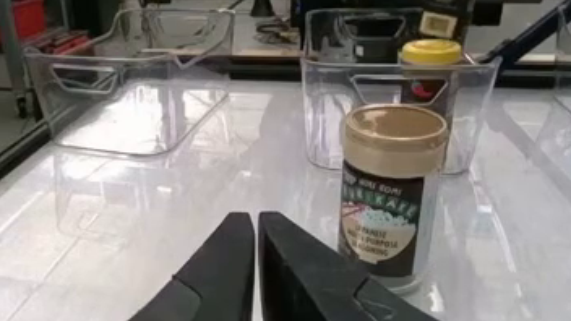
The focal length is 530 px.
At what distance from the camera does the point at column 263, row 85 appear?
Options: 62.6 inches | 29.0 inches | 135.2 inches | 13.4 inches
29.0 inches

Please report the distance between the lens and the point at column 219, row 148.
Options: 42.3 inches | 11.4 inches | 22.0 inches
22.0 inches

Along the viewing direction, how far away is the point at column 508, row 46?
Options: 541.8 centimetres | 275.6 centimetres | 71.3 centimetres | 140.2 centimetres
71.3 centimetres

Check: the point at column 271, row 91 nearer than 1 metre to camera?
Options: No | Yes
Yes

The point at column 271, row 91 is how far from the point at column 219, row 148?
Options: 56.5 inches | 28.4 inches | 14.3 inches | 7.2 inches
7.2 inches

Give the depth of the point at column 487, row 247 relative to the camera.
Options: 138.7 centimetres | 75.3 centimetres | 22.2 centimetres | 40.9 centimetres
40.9 centimetres

